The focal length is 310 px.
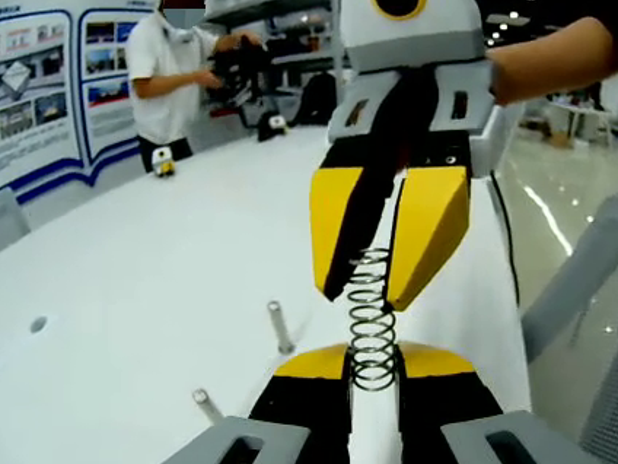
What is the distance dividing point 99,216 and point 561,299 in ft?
3.17

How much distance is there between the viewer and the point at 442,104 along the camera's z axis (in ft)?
0.38

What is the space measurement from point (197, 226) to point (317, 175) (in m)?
0.52

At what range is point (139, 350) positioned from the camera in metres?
0.30

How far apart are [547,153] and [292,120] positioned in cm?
345.6

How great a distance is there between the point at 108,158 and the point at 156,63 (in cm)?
123.2

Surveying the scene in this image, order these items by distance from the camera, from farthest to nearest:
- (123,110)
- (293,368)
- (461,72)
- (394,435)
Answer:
(123,110)
(394,435)
(461,72)
(293,368)

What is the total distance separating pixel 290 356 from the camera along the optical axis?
284 mm

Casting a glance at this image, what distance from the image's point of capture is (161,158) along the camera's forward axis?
1.01 metres

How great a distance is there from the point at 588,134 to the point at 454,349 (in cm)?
553.6

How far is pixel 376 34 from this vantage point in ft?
0.43

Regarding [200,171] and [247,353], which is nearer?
[247,353]

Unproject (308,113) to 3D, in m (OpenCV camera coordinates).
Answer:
(-0.024, -0.872, 2.170)

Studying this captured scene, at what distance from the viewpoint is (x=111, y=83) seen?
178.8 cm

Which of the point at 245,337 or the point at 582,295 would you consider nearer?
the point at 582,295

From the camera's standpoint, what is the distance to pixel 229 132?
159.1cm

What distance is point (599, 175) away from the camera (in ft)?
7.67

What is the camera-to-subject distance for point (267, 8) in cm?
224.3

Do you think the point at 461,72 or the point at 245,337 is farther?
the point at 245,337

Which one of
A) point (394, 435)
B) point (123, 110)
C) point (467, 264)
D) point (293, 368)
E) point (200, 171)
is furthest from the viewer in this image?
point (123, 110)

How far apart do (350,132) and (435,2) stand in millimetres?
78

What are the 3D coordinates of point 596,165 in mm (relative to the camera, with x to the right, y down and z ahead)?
(3649, -763, 2605)

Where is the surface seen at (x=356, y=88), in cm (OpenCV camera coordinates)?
(2.4, -7.7, 15.3)
